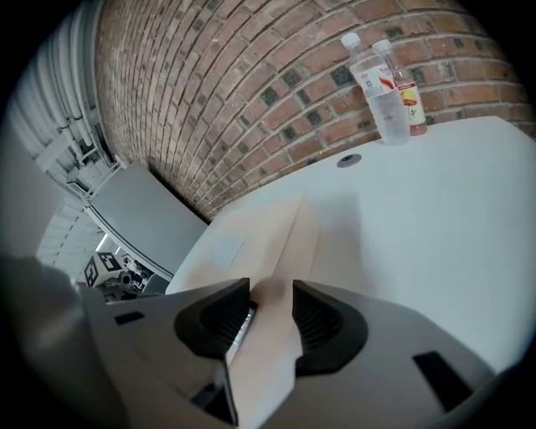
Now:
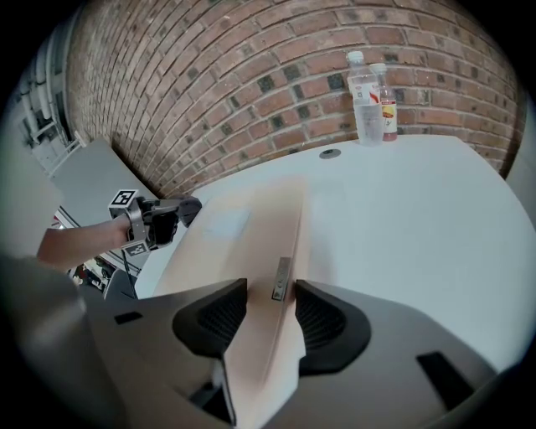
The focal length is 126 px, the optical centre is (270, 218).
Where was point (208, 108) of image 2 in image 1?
[222, 130]
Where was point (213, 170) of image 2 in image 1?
[238, 187]
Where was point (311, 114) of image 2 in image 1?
[322, 118]
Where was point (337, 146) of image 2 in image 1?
[357, 150]
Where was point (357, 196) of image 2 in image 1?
[377, 216]
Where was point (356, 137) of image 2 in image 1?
[379, 136]
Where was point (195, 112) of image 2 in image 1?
[212, 135]
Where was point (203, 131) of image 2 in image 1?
[223, 152]
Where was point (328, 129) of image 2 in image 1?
[346, 131]
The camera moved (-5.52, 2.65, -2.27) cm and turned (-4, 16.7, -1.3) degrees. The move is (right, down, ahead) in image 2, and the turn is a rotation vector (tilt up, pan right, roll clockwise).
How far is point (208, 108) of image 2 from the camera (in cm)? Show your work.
Same point in image 1: (222, 130)
Lens distortion: too large to triangulate
Depth ≈ 32.8 cm
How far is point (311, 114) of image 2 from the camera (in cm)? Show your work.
Same point in image 1: (322, 118)
Lens distortion: too large to triangulate
Depth ≈ 29.9 cm
